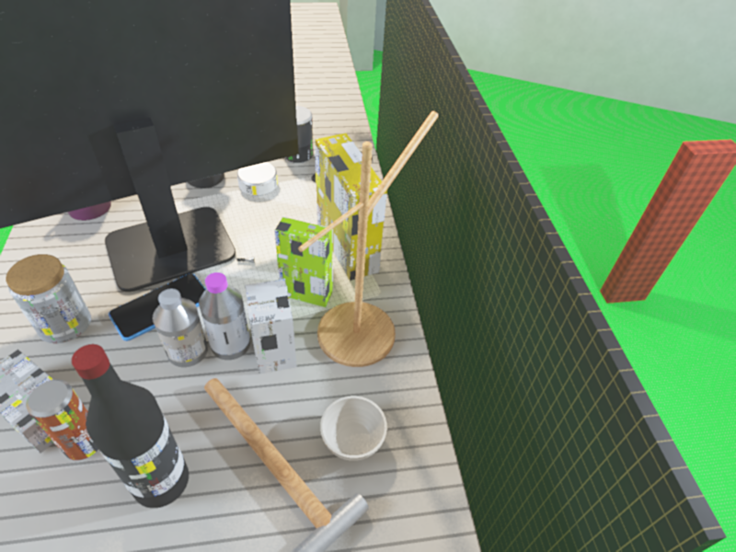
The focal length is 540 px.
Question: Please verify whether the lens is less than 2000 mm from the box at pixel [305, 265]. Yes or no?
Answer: yes

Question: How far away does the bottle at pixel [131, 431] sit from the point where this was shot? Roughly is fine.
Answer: 579 mm

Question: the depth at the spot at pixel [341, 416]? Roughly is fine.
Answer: 805 mm

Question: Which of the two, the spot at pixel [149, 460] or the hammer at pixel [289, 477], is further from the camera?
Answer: the hammer at pixel [289, 477]

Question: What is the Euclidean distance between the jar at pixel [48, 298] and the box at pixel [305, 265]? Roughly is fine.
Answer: 390 mm

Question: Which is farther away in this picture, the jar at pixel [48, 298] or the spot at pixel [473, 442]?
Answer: the spot at pixel [473, 442]

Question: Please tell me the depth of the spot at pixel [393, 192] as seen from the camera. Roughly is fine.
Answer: 2057 mm

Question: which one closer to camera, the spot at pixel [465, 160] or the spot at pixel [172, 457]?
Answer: the spot at pixel [172, 457]

